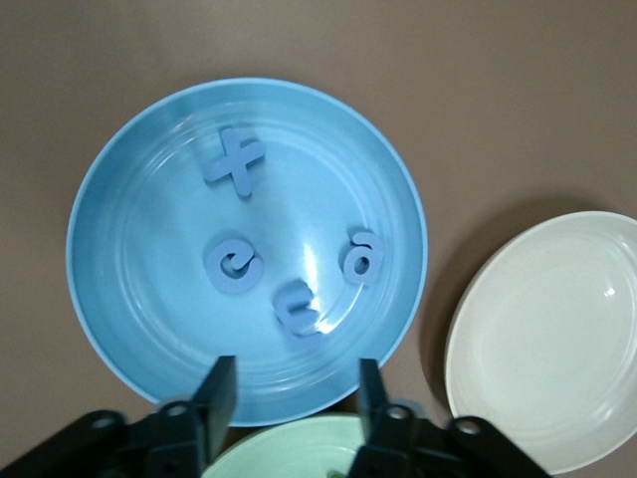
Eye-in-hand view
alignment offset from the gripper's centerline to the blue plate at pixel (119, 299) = left by 101 millimeters; up by 27 millimeters
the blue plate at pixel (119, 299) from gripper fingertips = 116 millimeters
